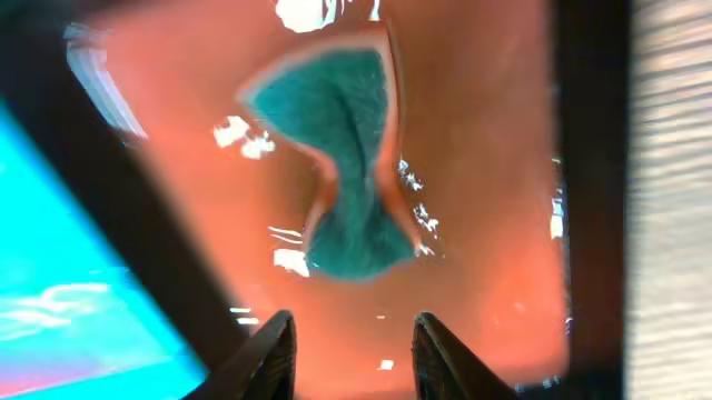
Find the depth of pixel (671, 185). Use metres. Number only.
0.166

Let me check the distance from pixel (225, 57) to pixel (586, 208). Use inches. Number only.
7.0

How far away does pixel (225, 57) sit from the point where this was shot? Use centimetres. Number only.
14.7

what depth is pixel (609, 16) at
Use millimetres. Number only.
135

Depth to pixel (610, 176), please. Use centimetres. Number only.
16.4

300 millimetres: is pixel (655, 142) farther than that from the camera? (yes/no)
No.

